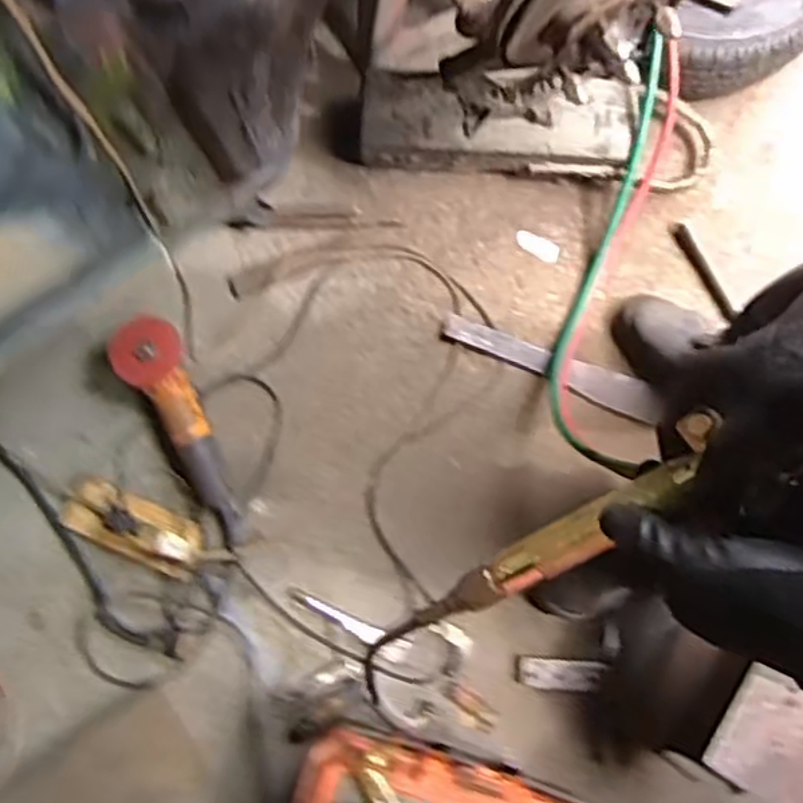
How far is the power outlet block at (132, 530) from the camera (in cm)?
116.8
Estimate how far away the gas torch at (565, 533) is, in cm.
49.6
